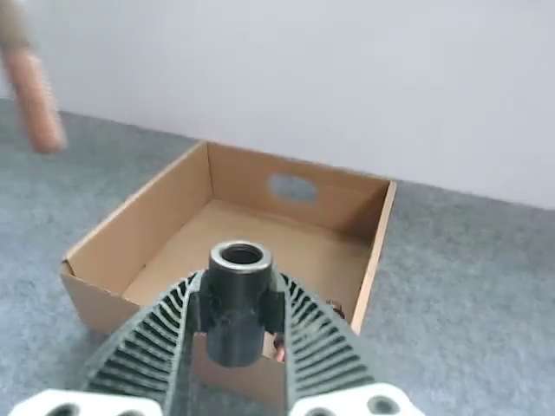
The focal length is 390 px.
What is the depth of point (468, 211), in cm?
42.3
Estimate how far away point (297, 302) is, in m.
0.107
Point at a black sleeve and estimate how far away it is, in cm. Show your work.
Pixel: (237, 299)
Opposite edges: (241, 241), (241, 367)
Apparent span = 367 − 241 = 126 px
Actual span ≈ 3.8 cm
Distance from the camera = focal length × actual span ÷ apparent span = 390 × 3.8 ÷ 126 = 11.8 cm
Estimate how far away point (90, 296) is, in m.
0.255
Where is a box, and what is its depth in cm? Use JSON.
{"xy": [156, 217], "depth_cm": 33.6}
